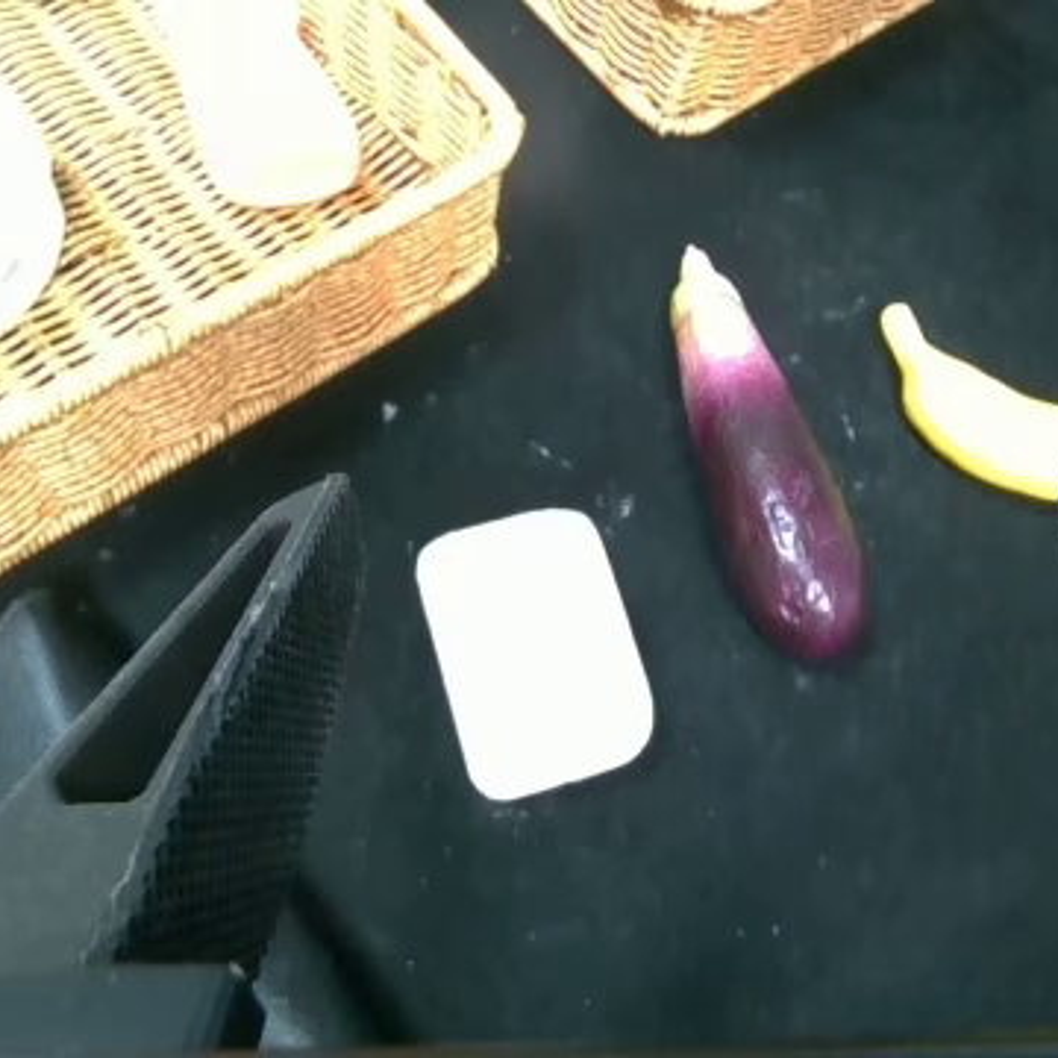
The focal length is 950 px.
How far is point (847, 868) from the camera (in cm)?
30.9
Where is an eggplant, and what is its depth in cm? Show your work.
Pixel: (774, 504)
Opposite edges: (700, 472), (812, 435)
Apparent size = √((812 − 700)² + (472 − 435)²) = 118 px
Real size ≈ 4.1 cm
Depth = focal length × real size / apparent size = 950 × 4.1 / 118 = 33.0 cm
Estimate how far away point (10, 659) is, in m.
0.250
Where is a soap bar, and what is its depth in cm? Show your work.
Pixel: (536, 653)
Opposite edges: (500, 518), (574, 784)
Apparent size = √((574 − 500)² + (784 − 518)²) = 276 px
Real size ≈ 8.7 cm
Depth = focal length × real size / apparent size = 950 × 8.7 / 276 = 29.9 cm
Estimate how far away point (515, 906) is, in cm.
28.3
